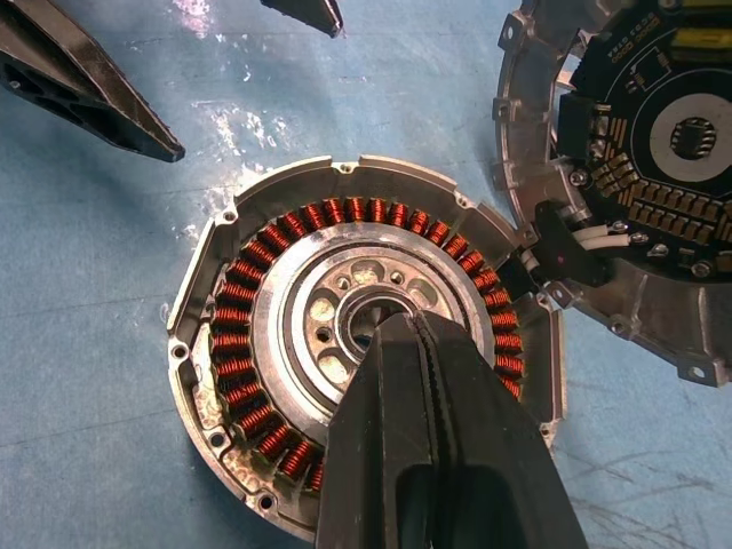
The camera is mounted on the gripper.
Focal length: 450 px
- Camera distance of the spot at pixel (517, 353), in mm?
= 119
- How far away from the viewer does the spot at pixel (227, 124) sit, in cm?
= 15.8
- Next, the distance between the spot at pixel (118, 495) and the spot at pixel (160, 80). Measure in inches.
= 5.3
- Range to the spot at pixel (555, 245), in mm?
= 111
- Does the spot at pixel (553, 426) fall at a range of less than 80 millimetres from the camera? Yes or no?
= no
